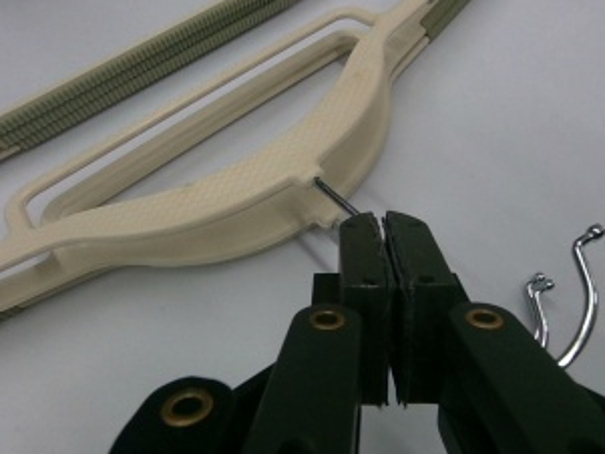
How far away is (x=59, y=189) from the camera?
185 mm

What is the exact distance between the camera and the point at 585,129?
16.5 centimetres

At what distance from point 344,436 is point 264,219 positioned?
4.20 inches

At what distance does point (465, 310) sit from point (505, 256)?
0.083 metres

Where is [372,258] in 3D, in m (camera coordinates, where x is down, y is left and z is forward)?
(0.006, -0.014, 0.083)

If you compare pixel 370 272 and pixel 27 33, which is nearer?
pixel 370 272

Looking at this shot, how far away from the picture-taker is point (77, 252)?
15.5cm

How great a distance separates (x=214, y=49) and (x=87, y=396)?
163 millimetres

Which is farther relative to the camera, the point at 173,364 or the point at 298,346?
the point at 173,364

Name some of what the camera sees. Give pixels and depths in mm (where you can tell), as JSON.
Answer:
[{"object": "cream hanger", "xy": [220, 209]}, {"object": "hook", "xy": [593, 302], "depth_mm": 130}]

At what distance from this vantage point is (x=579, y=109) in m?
0.171

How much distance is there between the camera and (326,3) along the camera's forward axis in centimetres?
23.1

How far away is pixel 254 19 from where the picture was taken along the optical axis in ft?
0.737

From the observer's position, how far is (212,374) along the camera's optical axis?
0.445ft

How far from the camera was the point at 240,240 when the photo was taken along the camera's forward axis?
15.1 cm

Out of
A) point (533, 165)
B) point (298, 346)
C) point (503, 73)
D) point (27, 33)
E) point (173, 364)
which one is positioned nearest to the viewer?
point (298, 346)

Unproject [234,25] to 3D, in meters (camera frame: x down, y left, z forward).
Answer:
(-0.102, 0.034, 0.222)

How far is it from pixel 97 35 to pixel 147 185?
113 millimetres
